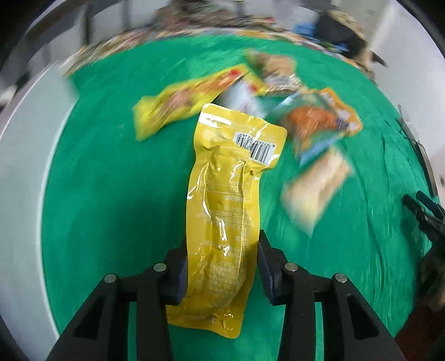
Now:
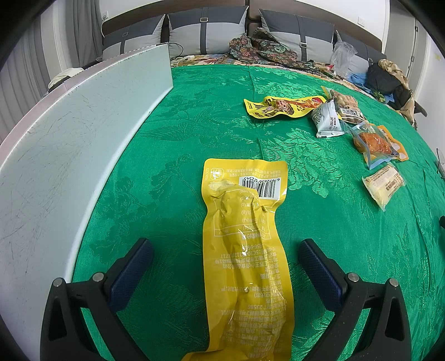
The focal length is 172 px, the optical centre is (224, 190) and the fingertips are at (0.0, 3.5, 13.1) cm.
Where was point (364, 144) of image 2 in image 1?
[294, 128]
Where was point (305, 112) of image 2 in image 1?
[212, 98]
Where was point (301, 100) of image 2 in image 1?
[211, 79]
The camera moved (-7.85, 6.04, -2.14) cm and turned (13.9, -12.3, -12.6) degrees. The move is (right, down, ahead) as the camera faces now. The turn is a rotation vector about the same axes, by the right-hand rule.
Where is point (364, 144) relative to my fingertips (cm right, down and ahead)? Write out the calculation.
In image 1: (294, 128)
Lens distortion: too large to triangulate
Depth by eye ≈ 16.0 cm
Right of the camera ≈ 18.0 cm
Down from the camera ≈ -5.9 cm
Offset = (right, down, depth) - fingertips = (18.0, -5.9, 16.0) - (0.0, 3.5, 13.1) = (18.0, -9.4, 2.9) cm
Between the fingers? no
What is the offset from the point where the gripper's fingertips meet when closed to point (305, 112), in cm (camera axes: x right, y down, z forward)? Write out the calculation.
In image 1: (212, 98)
Lens distortion: too large to triangulate
Depth by eye ≈ 21.1 cm
Right of the camera ≈ 11.8 cm
Down from the camera ≈ -11.3 cm
Offset = (right, down, depth) - fingertips = (11.8, -11.3, 21.1) - (0.0, 3.5, 13.1) = (11.8, -14.8, 8.0) cm
Between the fingers? no
